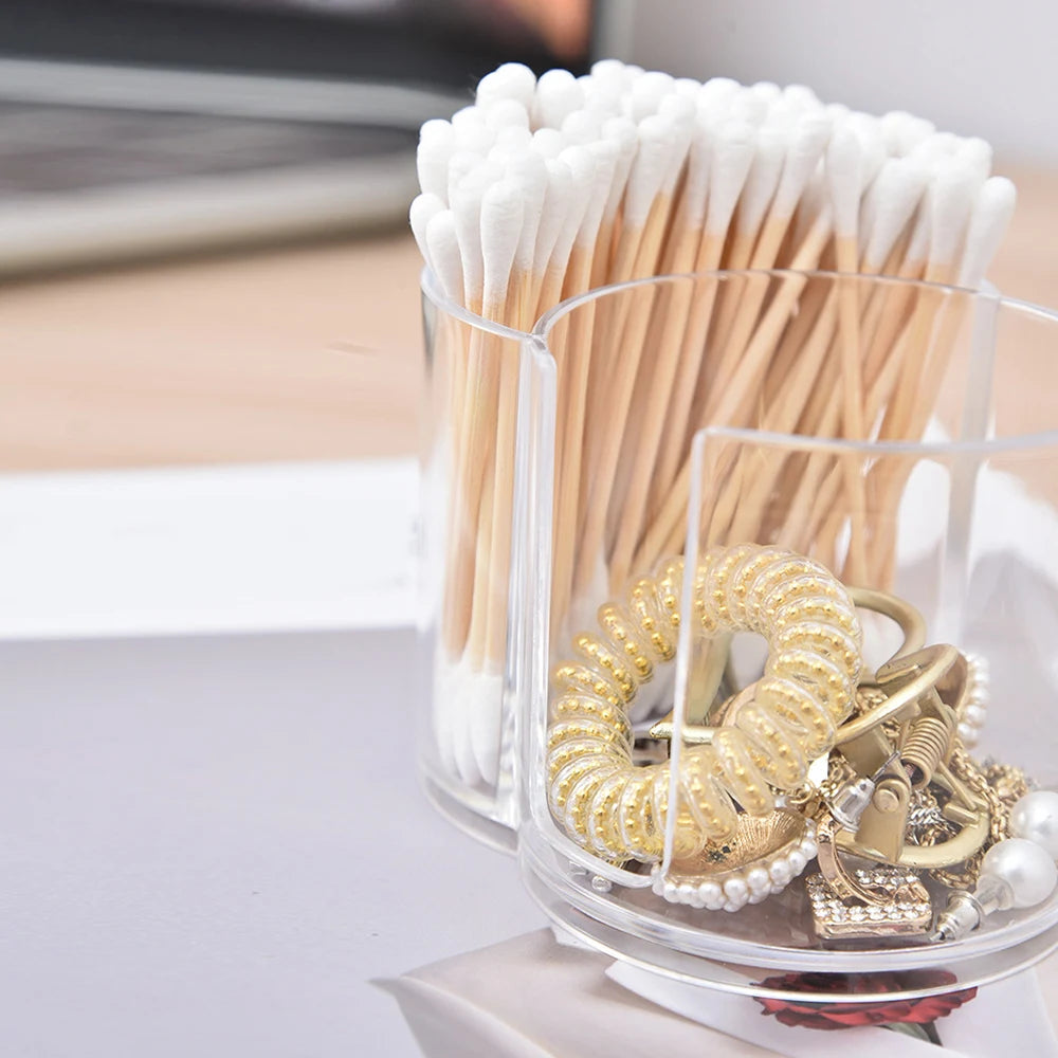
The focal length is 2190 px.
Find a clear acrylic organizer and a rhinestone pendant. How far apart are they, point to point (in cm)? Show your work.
Clear acrylic organizer: pixel (480, 557), depth ≈ 26.5 cm
Rhinestone pendant: pixel (876, 916), depth ≈ 24.2 cm
Gap in the image plane ≈ 5.9 cm
Depth gap = 26.5 − 24.2 = 2.3 cm
Total distance = √(gap in the image plane² + depth gap²) = √(5.9² + 2.3²) = 6.3 cm
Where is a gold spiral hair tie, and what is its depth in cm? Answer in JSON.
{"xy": [744, 734], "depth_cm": 23.7}
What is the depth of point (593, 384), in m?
0.267
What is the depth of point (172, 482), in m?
0.352
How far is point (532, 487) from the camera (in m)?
0.250
